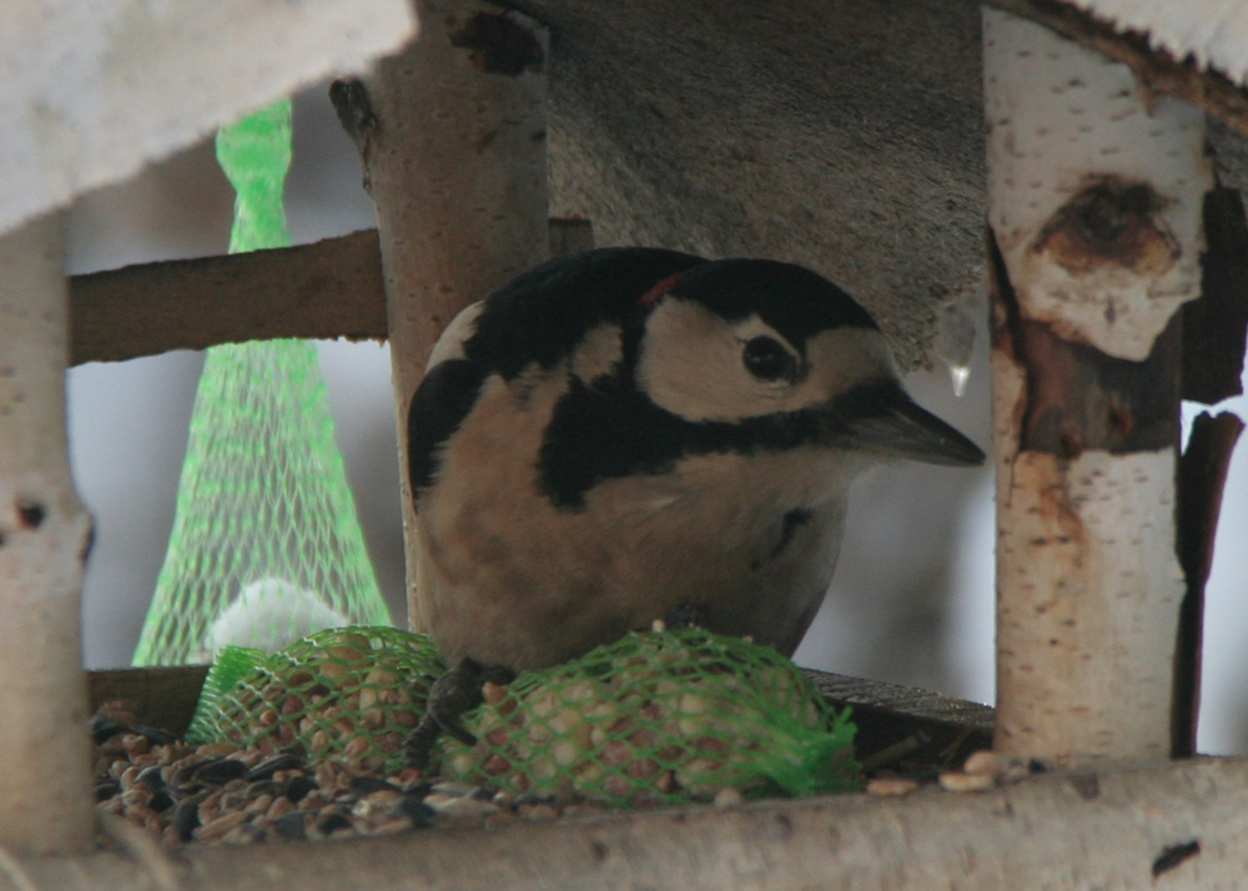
please estimate depth for the green mesh bag at <258, 471>
A) 20 centimetres
B) 74 centimetres
C) 10 centimetres
D) 38 centimetres
B
Is the woodpecker's width bigger than 5 centimetres?
A) Yes
B) No
A
Quick one: depth of the woodpecker?
A) 100 centimetres
B) 52 centimetres
C) 27 centimetres
D) 191 centimetres
B
